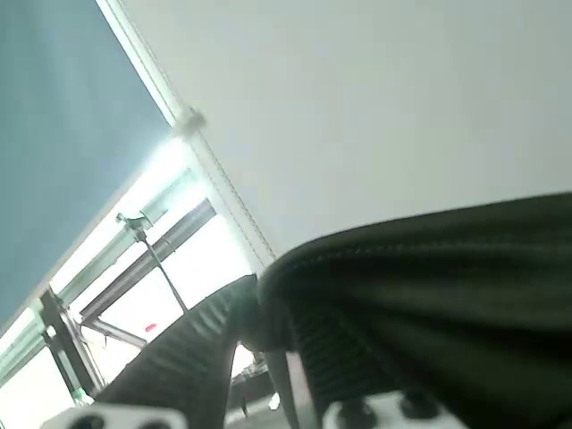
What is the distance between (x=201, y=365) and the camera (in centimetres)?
9.0

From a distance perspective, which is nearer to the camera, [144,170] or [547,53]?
[547,53]

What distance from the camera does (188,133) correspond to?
826 millimetres

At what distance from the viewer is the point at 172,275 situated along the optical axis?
6.799 ft

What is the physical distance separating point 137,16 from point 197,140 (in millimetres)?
312

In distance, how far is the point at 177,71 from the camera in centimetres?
83.2

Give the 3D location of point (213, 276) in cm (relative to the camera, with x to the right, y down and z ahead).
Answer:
(-35.6, 30.4, 200.7)

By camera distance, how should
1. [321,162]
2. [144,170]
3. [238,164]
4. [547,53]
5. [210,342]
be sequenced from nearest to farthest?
1. [210,342]
2. [547,53]
3. [321,162]
4. [238,164]
5. [144,170]

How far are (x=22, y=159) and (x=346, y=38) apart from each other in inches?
44.31

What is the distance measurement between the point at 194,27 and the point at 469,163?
0.578 metres

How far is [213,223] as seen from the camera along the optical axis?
1971 mm

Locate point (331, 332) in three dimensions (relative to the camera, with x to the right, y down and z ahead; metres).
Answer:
(0.012, 0.029, 0.101)

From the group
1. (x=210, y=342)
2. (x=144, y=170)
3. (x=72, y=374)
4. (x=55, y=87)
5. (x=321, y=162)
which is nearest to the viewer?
(x=210, y=342)

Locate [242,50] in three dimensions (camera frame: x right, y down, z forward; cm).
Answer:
(-7.9, -31.1, 76.1)

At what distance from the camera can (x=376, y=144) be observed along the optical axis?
26.44 inches

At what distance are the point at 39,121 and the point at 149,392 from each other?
55.02 inches

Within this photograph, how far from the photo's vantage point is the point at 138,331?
88.05 inches

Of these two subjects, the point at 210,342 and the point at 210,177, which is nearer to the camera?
the point at 210,342

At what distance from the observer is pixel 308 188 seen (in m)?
0.733

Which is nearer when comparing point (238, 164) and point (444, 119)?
point (444, 119)

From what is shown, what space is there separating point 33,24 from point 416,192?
121.6 cm

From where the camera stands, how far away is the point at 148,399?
0.081 metres

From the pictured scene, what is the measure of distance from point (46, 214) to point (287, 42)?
984 mm
